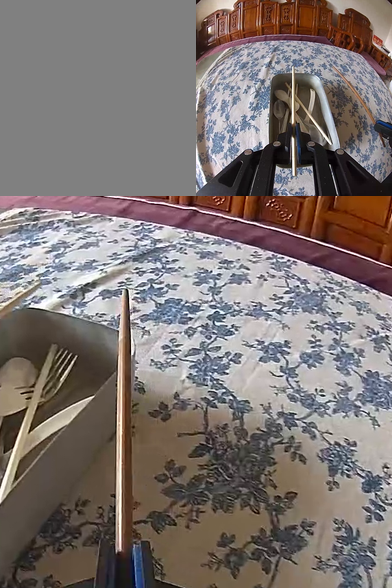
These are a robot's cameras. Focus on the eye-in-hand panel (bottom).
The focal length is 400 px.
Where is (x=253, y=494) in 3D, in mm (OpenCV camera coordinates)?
(39, 67, 259)

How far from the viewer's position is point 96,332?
29.5 cm

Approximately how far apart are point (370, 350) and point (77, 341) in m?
0.32

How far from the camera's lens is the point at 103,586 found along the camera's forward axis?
0.09 metres

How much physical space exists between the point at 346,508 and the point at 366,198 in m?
1.11

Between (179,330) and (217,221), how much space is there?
2.715 feet

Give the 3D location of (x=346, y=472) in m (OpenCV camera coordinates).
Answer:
(0.117, 0.057, 0.287)

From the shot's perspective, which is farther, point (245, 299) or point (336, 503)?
point (245, 299)

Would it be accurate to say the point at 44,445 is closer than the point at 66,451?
No

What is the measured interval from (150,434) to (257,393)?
0.10 meters

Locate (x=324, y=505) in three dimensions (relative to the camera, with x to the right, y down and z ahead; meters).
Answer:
(0.091, 0.074, 0.260)

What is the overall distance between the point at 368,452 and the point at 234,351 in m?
0.16

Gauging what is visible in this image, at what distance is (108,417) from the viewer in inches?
10.27

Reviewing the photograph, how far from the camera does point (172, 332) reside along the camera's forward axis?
0.40m

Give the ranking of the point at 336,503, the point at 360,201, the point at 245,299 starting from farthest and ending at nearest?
the point at 360,201
the point at 245,299
the point at 336,503

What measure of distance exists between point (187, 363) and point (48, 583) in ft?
0.73

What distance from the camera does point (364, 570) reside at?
226 mm

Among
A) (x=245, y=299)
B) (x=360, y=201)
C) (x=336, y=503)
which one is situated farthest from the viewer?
(x=360, y=201)

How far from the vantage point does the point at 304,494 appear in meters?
0.27

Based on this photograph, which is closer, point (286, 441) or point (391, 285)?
point (286, 441)

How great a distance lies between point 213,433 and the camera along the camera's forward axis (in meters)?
0.30

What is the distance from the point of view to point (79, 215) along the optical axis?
26.91 inches

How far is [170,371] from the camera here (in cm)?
34.6
